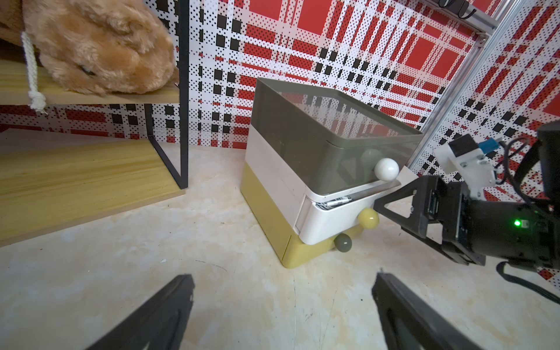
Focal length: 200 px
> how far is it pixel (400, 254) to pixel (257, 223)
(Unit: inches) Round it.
11 in.
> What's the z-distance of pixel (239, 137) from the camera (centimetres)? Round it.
59 cm.
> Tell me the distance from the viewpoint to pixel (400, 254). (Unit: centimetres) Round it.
39 cm.
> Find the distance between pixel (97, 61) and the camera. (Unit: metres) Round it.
0.19 m.
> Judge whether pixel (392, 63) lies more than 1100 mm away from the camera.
Nope.
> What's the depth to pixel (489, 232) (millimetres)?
198 mm.
